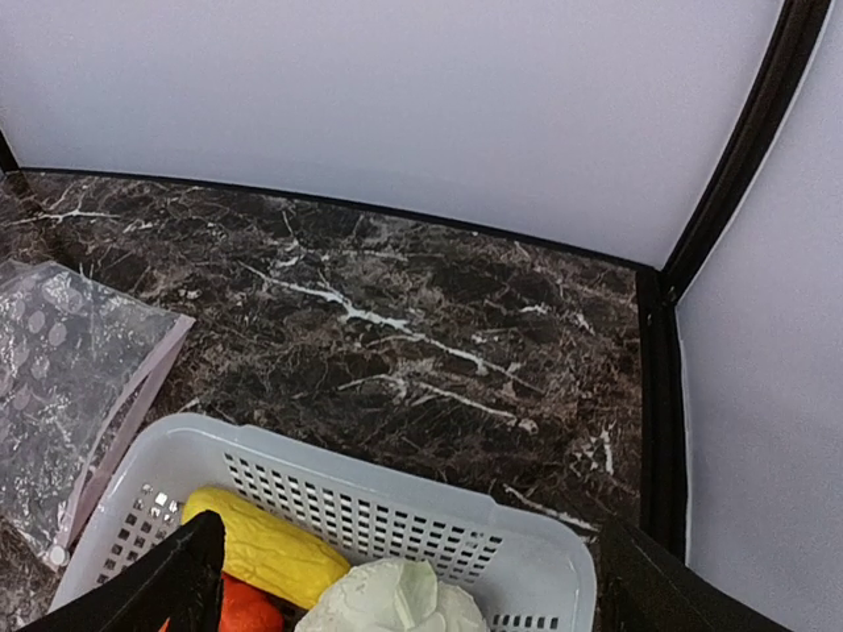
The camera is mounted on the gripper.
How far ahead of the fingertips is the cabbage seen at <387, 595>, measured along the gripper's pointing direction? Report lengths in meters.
Approximately 0.057m
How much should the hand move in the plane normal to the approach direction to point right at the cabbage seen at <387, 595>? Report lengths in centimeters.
Left: 1.2cm and down: 12.7cm
